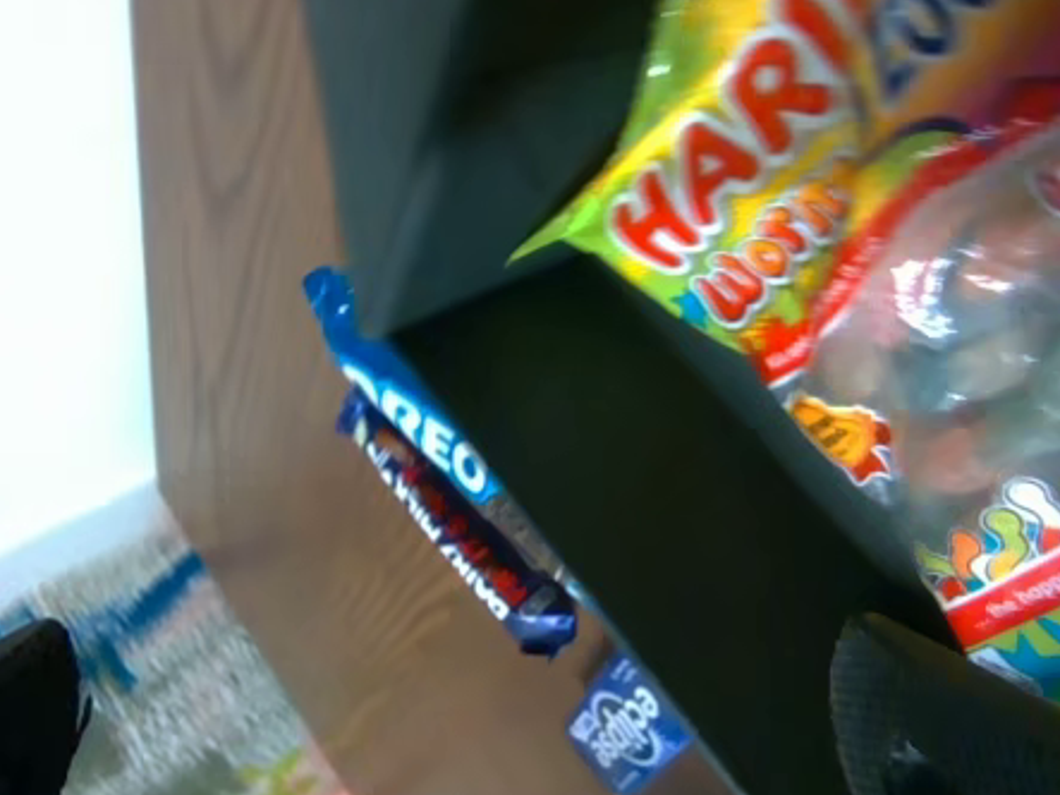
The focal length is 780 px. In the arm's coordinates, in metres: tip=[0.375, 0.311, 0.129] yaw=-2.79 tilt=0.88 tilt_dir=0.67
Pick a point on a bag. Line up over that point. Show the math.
Bag: at (927, 281)
Where the gripper would land: (880, 340)
Offset right in the image ≈ 0.003 m
Offset up in the image ≈ 0.015 m
Image right, in the arm's axes = (cos(yaw), sin(yaw)) = (cos(-2.79), sin(-2.79)) = (-0.939, -0.344)
Image up, in the arm's axes = (-sin(yaw), cos(yaw)) = (0.344, -0.939)
Move = offset right × image right + offset up × image up = 0.003 × (-0.939, -0.344) + 0.015 × (0.344, -0.939) = (0.002, -0.015) m
Goal = tip + move = (0.375, 0.311) + (0.002, -0.015) = (0.377, 0.296) m
Distance to move = √(0.002² + (-0.015)²) = 0.015 m
Lined up already (within 0.02 m)? 0.015 < 0.02, so yes
